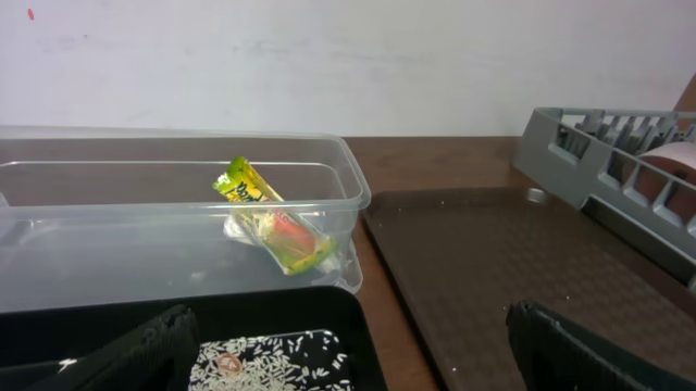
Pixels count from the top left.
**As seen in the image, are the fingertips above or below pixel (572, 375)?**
In the image, the fingertips are above pixel (572, 375).

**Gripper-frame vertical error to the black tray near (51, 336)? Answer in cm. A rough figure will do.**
The TCP, moving up or down in the gripper's frame to center on the black tray near (51, 336), needs to go 11 cm down.

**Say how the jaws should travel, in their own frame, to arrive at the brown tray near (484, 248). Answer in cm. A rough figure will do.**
You'd move 15 cm right, 16 cm down and 26 cm forward.

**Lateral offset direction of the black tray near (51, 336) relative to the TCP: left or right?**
Looks like left.

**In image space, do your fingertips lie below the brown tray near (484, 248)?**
Yes.

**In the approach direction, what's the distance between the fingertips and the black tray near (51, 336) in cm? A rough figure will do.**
About 9 cm.

